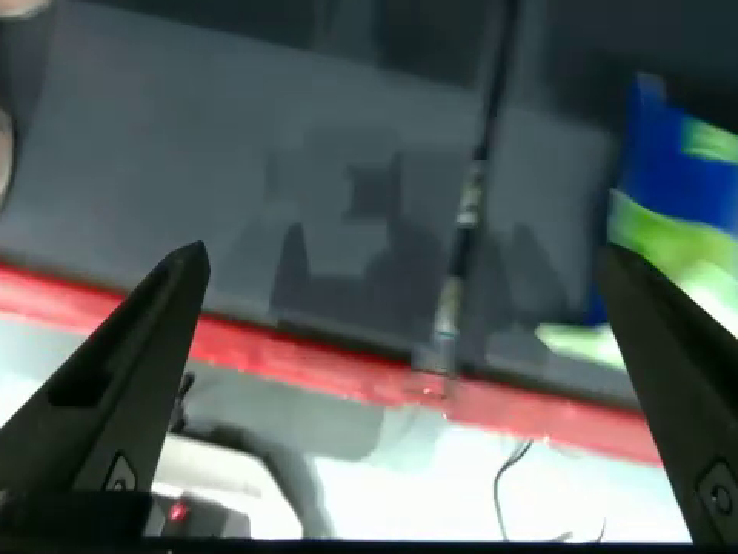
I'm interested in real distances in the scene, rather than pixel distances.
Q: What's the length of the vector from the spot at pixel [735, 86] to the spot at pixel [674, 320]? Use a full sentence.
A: The spot at pixel [674, 320] lies at a distance from the spot at pixel [735, 86] of about 0.237 m.
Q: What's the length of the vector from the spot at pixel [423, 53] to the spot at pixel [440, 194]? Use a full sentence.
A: The spot at pixel [440, 194] lies at a distance from the spot at pixel [423, 53] of about 0.078 m.
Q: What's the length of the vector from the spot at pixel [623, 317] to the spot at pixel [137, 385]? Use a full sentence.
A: The spot at pixel [137, 385] lies at a distance from the spot at pixel [623, 317] of about 0.101 m.
